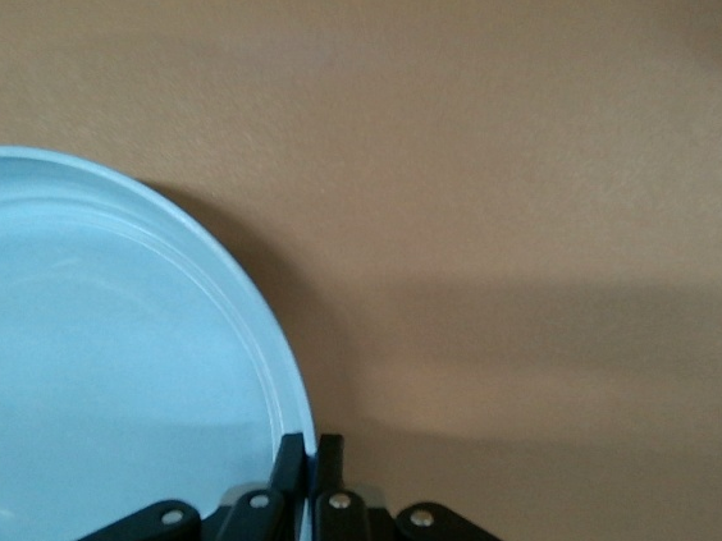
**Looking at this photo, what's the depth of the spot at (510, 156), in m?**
About 0.170 m.

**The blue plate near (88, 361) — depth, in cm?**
About 16.7 cm.

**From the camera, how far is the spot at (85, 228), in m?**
About 0.158 m.

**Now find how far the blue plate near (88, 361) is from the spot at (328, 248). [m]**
About 0.091 m.

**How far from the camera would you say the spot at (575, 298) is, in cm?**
About 17.4 cm.

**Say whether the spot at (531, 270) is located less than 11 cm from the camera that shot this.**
Nope.

